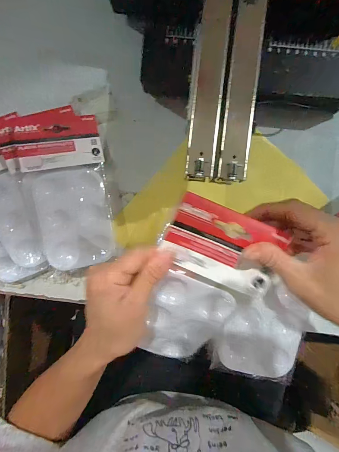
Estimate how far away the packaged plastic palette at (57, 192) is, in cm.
33.4
